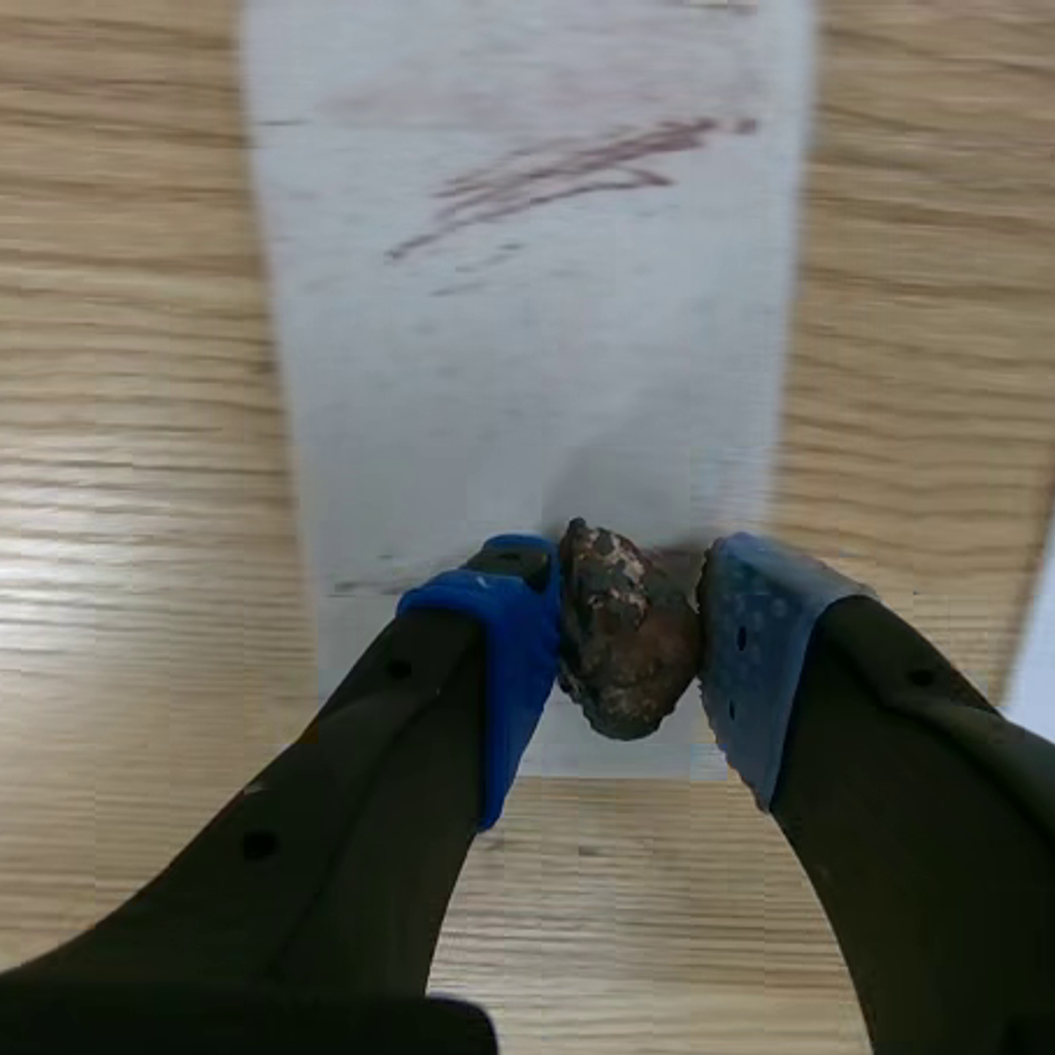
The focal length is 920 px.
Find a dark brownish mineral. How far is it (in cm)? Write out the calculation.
Position in the image: (630, 628)
Edge pixels: (563, 628), (698, 628)
Size in pixels = 698 − 563 = 135 px
Actual size ≈ 2.0 cm
Distance from the camera = focal length × actual size / size in pixels = 920 × 2.0 / 135 = 13.6 cm
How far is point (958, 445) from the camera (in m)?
0.12
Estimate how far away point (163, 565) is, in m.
0.14
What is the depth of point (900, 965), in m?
0.10
